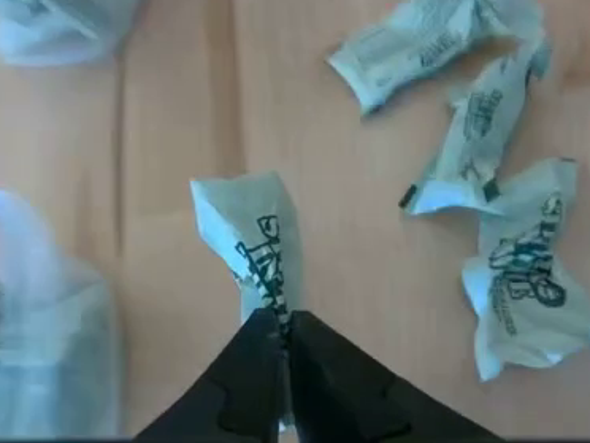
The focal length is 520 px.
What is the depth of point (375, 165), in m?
0.138
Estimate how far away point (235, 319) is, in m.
0.138
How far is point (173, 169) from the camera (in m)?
0.157
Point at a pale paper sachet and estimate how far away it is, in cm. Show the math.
Position in the image: (541, 323)
Edges: (509, 182), (547, 365)
Size in pixels = √((547 - 509)² + (365 - 182)²) = 187 px
True size ≈ 4.3 cm
Depth = focal length · true size / size in pixels = 520 · 4.3 / 187 = 12.0 cm
